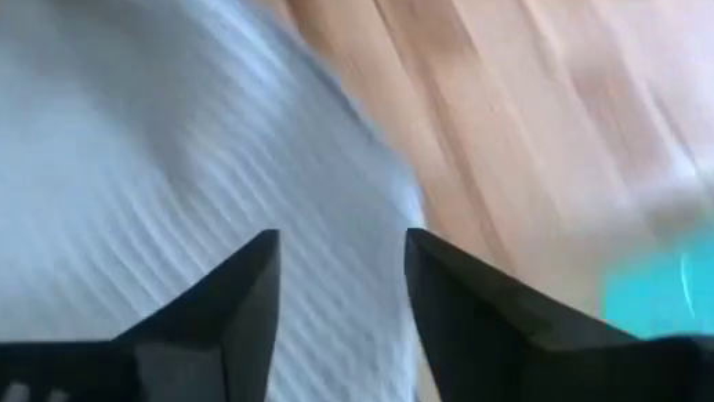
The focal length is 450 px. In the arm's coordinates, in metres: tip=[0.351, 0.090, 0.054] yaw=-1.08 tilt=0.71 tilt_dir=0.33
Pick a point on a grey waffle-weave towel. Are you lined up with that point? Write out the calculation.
Grey waffle-weave towel: pixel (148, 133)
Where the gripper would land if it went straight down: (306, 278)
Offset right in the image ≈ -0.065 m
Offset up in the image ≈ 0.056 m
Image right, in the arm's axes = (cos(yaw), sin(yaw)) = (cos(-1.08), sin(-1.08)) = (0.471, -0.882)
Image up, in the arm's axes = (-sin(yaw), cos(yaw)) = (0.882, 0.471)
Move = offset right × image right + offset up × image up = -0.065 × (0.471, -0.882) + 0.056 × (0.882, 0.471) = (0.019, 0.084) m
Goal = tip + move = (0.351, 0.090) + (0.019, 0.084) = (0.370, 0.174) m
Length of the move = √(0.019² + 0.084²) = 0.086 m
Lined up (within 0.02 m)? 0.086 ≥ 0.02, so no
